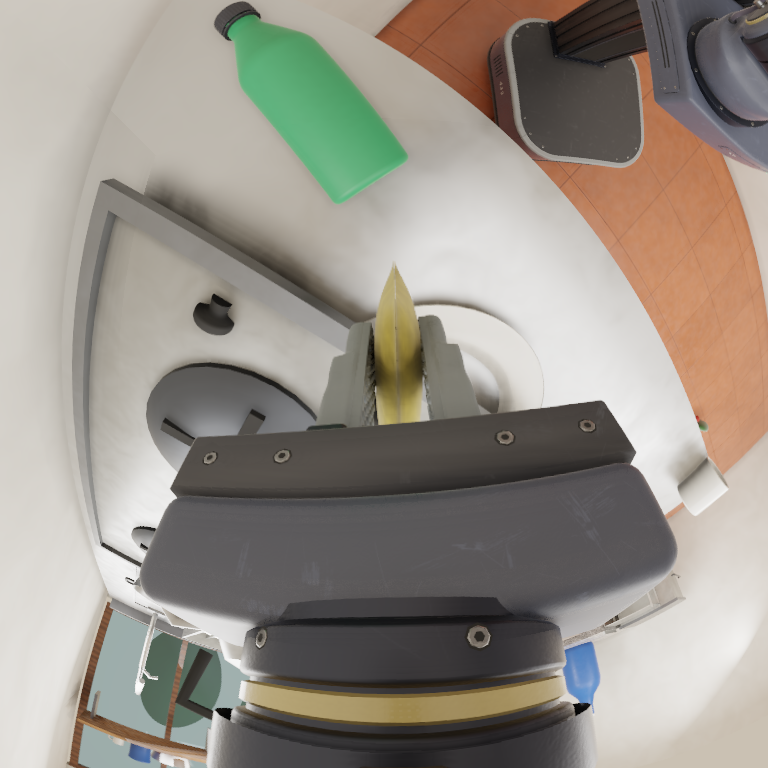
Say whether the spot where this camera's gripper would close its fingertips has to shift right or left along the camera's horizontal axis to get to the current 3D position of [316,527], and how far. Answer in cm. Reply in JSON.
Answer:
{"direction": "left", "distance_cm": 1.9}

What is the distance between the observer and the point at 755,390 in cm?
157.7

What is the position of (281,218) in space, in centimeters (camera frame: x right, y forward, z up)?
(-8.7, 25.3, 14.0)

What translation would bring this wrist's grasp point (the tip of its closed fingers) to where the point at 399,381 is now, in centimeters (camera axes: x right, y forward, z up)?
(-0.1, -3.8, -2.2)

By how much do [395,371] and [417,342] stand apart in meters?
0.018

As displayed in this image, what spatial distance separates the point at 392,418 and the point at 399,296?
5.0 cm

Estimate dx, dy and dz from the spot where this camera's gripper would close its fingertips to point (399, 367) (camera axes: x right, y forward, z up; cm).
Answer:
(-0.1, -4.1, -1.7)

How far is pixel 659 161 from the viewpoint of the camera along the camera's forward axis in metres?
0.853

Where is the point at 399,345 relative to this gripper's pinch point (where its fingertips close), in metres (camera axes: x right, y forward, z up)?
(-0.001, -0.046, -0.009)

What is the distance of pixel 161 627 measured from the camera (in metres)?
1.465

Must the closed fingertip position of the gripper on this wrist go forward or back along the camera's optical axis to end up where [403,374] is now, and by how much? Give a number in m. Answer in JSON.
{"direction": "back", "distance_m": 0.036}

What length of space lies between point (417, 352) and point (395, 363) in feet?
0.055

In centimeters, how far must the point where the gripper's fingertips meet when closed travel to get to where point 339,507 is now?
11.2

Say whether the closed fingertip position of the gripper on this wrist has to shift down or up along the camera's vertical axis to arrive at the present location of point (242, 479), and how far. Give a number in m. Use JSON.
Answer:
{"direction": "down", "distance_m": 0.044}

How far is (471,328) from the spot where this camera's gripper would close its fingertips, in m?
0.162

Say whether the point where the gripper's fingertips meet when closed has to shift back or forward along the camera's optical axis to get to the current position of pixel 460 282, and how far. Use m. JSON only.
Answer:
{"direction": "forward", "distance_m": 0.127}

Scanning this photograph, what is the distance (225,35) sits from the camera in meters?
0.130

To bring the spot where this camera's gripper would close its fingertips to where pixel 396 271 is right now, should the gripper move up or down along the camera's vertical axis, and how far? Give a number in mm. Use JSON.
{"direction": "up", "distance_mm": 26}

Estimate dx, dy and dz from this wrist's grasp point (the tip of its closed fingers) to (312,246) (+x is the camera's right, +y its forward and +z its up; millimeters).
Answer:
(-68, 107, 95)

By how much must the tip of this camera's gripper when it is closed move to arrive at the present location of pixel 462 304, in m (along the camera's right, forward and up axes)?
(0.067, 0.140, 0.051)
